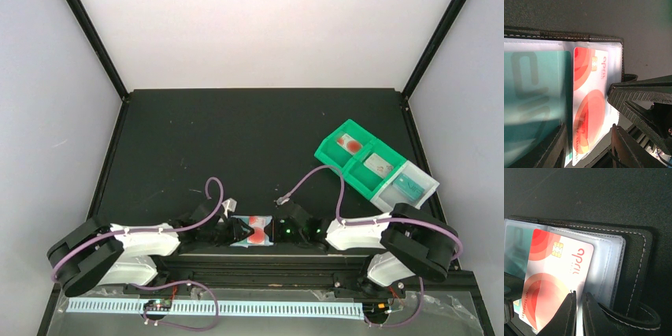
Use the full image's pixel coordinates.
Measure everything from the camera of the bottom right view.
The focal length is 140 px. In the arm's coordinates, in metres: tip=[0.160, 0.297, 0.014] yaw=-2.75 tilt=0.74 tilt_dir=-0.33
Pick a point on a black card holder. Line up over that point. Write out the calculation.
Black card holder: pixel (636, 262)
Going straight down, the gripper lands at: (579, 300)
Error right in the image ≈ 0.036 m
Error up in the image ≈ 0.027 m
Image right, in the arm's axes = (cos(yaw), sin(yaw)) = (cos(-2.75), sin(-2.75)) = (-0.924, -0.382)
Image up, in the arm's axes = (-sin(yaw), cos(yaw)) = (0.382, -0.924)
Move = error right × image right + error up × image up = 0.036 × (-0.924, -0.382) + 0.027 × (0.382, -0.924) = (-0.023, -0.039) m
Target = tip + move = (0.160, 0.297) + (-0.023, -0.039) = (0.137, 0.258) m
Length of the move = √((-0.023)² + (-0.039)²) = 0.045 m
Already lined up (within 0.02 m)? 0.045 ≥ 0.02, so no
